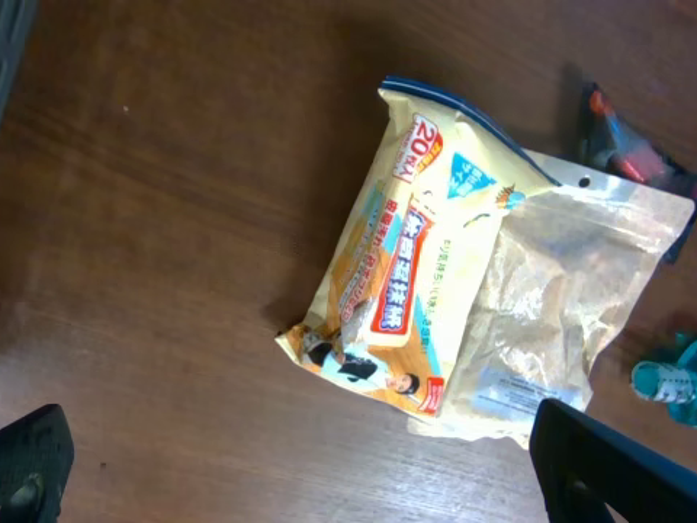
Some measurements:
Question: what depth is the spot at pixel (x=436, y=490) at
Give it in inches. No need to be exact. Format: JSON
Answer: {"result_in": 16}

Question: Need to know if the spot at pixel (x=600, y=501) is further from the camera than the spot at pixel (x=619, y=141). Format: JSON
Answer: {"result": false}

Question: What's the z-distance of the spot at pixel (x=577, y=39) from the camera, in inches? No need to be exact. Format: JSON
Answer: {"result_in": 14}

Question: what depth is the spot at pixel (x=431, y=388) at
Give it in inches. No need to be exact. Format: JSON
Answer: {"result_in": 13}

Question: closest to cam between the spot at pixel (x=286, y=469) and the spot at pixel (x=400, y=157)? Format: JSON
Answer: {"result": "spot at pixel (x=400, y=157)"}

